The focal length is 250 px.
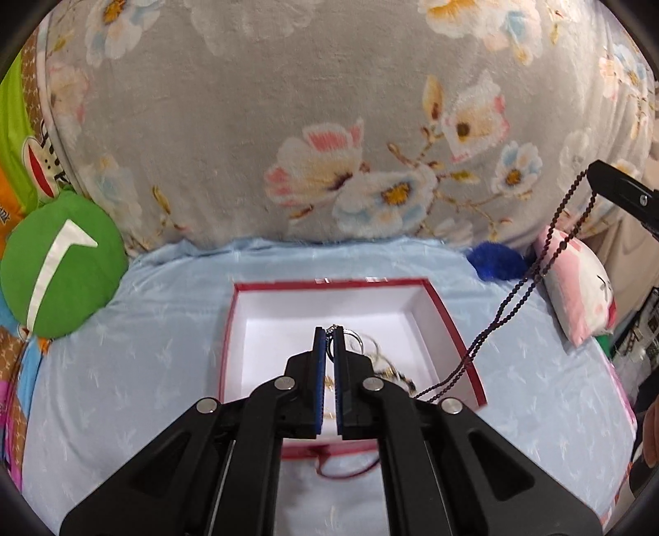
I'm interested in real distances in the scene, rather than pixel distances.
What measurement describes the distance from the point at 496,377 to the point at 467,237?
38.4 centimetres

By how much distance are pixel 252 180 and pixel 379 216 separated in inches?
10.80

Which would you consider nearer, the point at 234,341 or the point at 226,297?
the point at 234,341

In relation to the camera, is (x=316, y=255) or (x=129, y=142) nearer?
(x=129, y=142)

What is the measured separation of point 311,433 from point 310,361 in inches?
1.24

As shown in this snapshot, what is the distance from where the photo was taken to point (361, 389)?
77mm

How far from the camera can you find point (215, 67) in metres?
0.254

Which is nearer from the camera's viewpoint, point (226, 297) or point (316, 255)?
point (226, 297)

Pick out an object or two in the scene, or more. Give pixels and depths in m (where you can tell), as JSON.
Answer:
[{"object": "floral grey blanket", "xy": [329, 123], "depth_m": 0.359}, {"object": "pink pillow", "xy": [580, 284]}, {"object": "necklace", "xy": [531, 272]}, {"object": "green round cushion", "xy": [61, 263]}]

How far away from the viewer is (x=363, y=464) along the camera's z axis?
0.260 m

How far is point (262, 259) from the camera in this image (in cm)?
54.0

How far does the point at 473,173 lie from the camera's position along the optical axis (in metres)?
0.456

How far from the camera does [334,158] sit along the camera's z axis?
1.362 ft

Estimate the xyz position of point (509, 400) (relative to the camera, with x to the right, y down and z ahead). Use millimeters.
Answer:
(325, 239, 323)

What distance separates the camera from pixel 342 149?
40.3 centimetres

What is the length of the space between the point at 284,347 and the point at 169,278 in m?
0.293

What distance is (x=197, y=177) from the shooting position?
393 millimetres

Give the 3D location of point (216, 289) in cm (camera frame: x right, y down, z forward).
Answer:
(-22.1, 4.2, 46.1)
